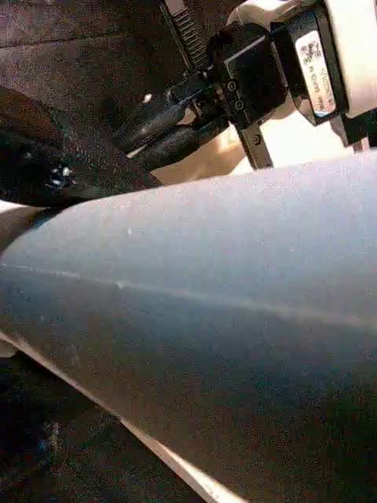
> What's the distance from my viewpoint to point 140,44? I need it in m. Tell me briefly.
0.261 m, roughly.
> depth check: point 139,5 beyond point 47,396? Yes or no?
Yes
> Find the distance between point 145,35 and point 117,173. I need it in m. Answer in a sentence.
It comes to 0.249 m.
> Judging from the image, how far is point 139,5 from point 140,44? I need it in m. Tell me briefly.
About 0.032 m apart.
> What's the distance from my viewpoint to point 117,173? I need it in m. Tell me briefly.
Around 0.079 m.
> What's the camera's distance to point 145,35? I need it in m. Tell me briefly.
Maybe 0.264 m.
